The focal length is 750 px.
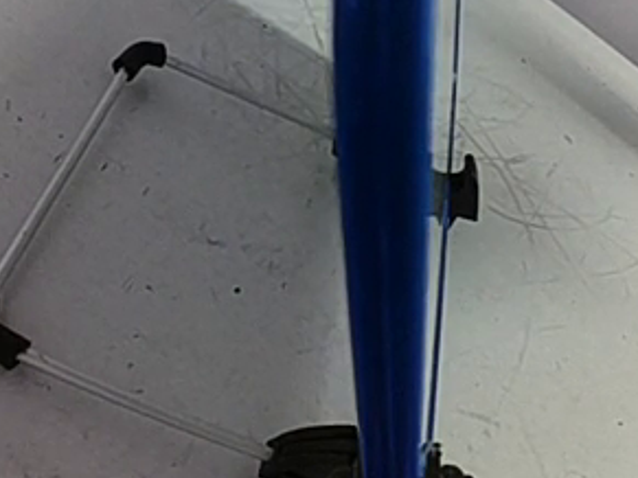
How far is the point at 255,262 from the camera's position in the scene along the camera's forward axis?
11.27 inches

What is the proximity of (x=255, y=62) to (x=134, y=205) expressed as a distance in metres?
0.124

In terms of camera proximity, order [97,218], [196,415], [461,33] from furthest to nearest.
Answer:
1. [461,33]
2. [97,218]
3. [196,415]

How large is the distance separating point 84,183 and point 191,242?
1.79 inches

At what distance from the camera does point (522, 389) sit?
0.311m

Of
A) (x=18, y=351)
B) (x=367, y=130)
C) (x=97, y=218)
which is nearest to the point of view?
(x=367, y=130)

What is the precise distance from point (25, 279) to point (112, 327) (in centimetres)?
3.2

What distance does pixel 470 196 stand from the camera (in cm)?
37.2

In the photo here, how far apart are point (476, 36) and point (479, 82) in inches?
2.50

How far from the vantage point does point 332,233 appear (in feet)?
1.034

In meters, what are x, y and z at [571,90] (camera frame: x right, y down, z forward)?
(0.192, -0.110, 0.538)

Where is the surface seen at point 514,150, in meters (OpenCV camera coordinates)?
(0.117, -0.052, 0.435)

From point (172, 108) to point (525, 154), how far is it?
225mm

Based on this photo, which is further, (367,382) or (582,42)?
(582,42)

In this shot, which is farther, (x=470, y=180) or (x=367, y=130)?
(x=470, y=180)

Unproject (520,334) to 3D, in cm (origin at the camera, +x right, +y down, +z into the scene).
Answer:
(9.1, 4.5, 33.2)

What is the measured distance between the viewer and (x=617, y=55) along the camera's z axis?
0.643 meters

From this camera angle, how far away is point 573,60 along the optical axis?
57.9 centimetres

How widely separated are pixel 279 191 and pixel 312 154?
0.112ft

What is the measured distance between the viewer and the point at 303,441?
22.1cm

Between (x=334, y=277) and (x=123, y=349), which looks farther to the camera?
(x=334, y=277)

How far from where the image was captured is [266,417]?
0.807ft

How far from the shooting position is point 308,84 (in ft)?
1.229
